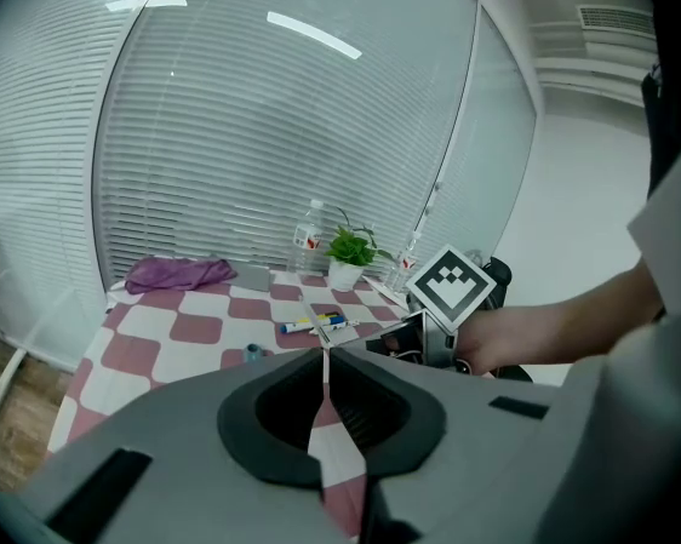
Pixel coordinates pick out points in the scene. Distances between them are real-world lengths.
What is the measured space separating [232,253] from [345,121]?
20.37 inches

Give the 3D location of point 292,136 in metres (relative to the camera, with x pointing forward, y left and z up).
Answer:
(0.399, 0.122, 0.360)

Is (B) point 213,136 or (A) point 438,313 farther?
(B) point 213,136

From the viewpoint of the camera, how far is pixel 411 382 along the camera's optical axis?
2.69 inches

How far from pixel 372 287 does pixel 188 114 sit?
749 millimetres

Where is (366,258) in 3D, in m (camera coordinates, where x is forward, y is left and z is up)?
(0.524, -0.075, 0.038)

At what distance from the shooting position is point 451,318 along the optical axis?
0.503 feet

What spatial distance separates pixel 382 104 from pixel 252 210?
52.3 centimetres

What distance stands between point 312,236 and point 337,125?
33.7 cm

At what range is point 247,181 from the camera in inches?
16.17

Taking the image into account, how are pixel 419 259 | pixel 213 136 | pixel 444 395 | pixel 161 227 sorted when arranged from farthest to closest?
pixel 419 259, pixel 161 227, pixel 213 136, pixel 444 395

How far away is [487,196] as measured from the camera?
0.919m

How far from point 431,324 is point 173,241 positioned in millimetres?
608

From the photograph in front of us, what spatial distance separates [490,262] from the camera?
133.0 centimetres

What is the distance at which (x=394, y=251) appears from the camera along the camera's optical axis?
30.55 inches

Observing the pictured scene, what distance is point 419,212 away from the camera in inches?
28.89

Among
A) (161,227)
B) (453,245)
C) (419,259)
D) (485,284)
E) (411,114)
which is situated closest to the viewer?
(485,284)

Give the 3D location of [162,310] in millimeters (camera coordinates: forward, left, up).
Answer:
(241, 315, -77)

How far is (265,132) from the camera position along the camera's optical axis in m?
0.366

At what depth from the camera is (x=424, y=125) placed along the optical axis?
1.756 ft

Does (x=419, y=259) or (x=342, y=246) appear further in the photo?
(x=419, y=259)

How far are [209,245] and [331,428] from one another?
0.519 m
